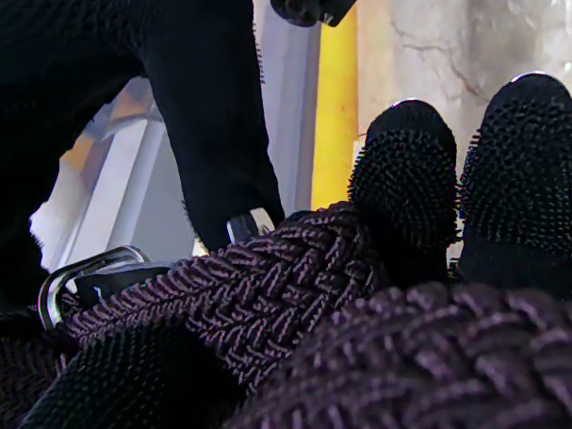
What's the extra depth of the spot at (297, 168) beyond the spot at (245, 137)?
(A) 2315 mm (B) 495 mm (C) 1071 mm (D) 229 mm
B
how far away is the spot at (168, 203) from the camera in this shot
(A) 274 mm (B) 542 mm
B
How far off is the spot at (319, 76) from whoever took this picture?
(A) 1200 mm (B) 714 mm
B
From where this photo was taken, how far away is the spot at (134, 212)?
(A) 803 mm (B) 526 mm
B
